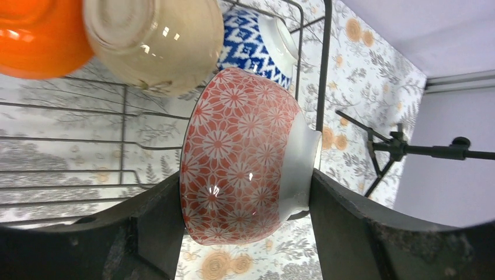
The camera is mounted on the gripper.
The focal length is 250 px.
Prompt: To bring the orange bowl near (x=45, y=49) to the middle of the view, should the image content be dragged left or right?
Response: Right

Prompt: If only the left half of the picture were kept, would the beige bowl near (x=155, y=38) be cropped out?
Response: No

